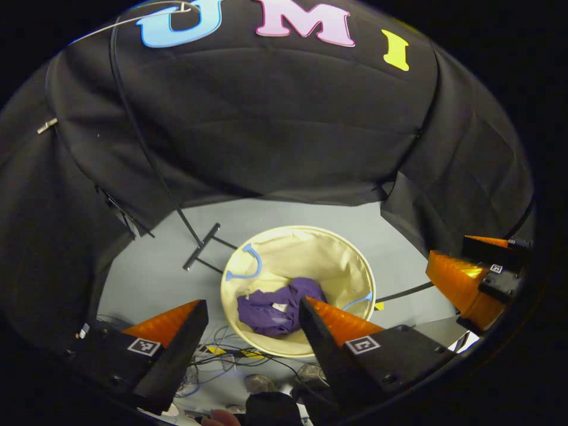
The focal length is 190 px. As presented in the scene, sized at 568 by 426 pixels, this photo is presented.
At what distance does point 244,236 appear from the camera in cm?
98.0

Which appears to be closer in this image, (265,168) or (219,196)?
(265,168)

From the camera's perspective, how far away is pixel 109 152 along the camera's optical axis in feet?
1.792

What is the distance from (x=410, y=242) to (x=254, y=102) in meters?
1.173

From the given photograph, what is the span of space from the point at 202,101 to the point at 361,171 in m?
0.689

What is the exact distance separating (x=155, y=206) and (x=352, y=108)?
43.93 inches

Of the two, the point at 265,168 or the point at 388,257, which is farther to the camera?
the point at 388,257

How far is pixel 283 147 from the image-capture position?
65.3 centimetres

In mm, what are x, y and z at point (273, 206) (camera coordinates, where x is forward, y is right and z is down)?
(1082, -58, -40)

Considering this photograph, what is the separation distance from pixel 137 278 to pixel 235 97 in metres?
1.118

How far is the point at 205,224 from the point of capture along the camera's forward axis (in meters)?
1.011

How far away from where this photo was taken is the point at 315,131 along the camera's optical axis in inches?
23.44

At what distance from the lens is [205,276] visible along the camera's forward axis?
0.817 m

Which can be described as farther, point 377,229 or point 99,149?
point 377,229

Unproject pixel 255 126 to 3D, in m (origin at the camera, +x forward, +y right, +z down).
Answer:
(0.578, -0.086, -0.333)

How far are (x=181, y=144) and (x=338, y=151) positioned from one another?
602mm

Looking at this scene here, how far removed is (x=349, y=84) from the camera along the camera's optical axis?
433 millimetres

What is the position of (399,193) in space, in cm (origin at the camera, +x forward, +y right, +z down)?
(87.3, 62.5, -11.5)

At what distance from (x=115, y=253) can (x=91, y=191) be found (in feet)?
1.697

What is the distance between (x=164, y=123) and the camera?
1.703 feet

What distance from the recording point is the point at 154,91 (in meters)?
0.398
